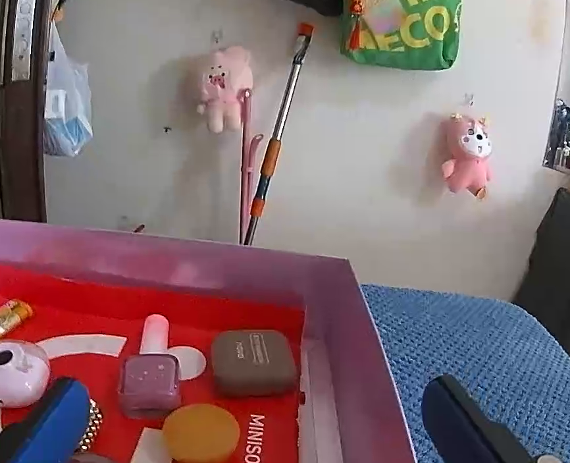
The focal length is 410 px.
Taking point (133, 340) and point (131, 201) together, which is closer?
point (133, 340)

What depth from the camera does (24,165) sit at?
543 mm

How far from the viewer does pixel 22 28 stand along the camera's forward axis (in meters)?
0.462

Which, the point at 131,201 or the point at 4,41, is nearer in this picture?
the point at 4,41

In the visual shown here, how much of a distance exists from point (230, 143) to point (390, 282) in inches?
26.39

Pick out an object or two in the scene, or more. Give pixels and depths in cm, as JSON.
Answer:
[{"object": "pink box", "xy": [148, 255], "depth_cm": 25.7}]

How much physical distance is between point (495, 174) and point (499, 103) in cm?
22.8

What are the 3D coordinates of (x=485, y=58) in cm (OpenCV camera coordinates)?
(60.5, -52.6, 102.8)

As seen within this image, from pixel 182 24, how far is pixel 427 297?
1.016 metres

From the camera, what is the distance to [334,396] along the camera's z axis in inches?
8.80

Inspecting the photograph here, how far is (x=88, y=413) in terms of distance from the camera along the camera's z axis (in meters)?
0.096

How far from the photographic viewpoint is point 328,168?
3.782ft

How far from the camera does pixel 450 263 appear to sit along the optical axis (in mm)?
1261

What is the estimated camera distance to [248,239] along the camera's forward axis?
105.3 centimetres

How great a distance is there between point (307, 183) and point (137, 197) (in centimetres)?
53.1

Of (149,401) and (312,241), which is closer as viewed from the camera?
(149,401)

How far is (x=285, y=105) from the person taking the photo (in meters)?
1.024

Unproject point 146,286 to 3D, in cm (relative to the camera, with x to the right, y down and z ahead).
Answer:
(-9.4, 3.7, 26.2)
